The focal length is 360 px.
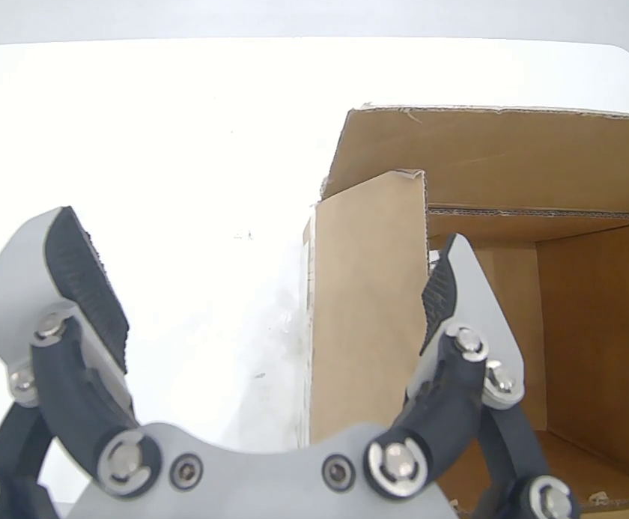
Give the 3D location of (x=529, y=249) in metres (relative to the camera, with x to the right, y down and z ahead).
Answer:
(0.267, -0.013, 0.477)

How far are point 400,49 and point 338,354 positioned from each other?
0.436m

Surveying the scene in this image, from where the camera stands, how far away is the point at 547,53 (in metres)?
0.507

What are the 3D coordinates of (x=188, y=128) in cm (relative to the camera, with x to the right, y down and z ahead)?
(-16.6, -17.3, 44.2)

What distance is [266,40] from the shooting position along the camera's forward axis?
0.460 meters

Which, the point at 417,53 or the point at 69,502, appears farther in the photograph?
the point at 417,53

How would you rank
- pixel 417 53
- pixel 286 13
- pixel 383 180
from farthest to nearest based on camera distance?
pixel 286 13, pixel 417 53, pixel 383 180

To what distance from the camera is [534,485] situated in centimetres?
7.2

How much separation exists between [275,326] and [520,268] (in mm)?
309

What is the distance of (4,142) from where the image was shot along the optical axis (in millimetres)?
409

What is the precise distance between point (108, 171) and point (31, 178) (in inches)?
4.17

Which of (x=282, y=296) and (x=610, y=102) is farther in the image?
(x=610, y=102)

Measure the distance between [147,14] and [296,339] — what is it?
1.221 metres

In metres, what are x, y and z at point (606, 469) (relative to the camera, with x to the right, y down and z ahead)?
(0.270, 0.194, 0.361)

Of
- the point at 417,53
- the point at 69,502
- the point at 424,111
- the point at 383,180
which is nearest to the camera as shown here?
the point at 424,111

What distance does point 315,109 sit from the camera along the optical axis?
46.4 centimetres

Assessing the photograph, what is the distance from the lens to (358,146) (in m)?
0.208

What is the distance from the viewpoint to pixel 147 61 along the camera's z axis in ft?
1.441

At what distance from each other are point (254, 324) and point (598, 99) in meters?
0.565

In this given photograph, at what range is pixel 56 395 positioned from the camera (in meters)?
0.064

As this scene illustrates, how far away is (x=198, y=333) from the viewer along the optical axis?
429 mm

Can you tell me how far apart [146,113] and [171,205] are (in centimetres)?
13.4

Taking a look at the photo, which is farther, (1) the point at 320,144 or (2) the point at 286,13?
(2) the point at 286,13
